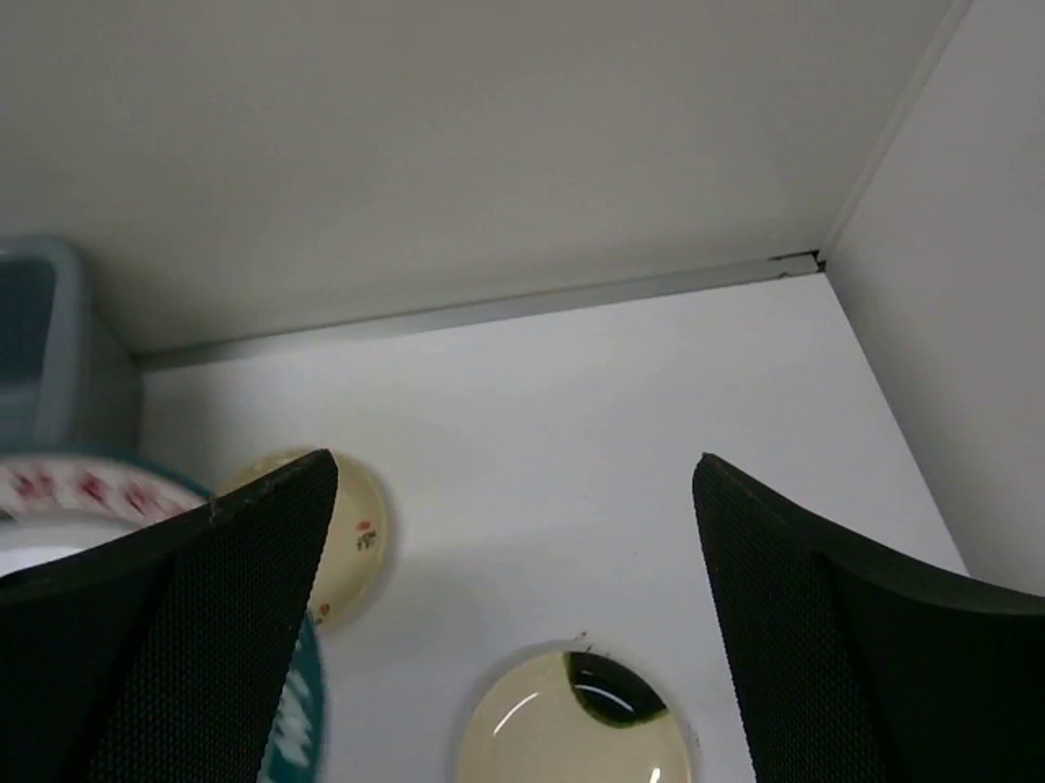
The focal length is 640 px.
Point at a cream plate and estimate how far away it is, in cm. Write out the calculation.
Pixel: (572, 716)
Edge pixels: (472, 716), (673, 716)
Size in the image = 673 − 472 = 201 px
Real size ≈ 13.5 cm
Depth = focal length × real size ÷ size in the image = 640 × 13.5 ÷ 201 = 43.0 cm
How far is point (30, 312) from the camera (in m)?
0.497
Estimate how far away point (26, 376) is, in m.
0.556
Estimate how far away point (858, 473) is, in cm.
51.6
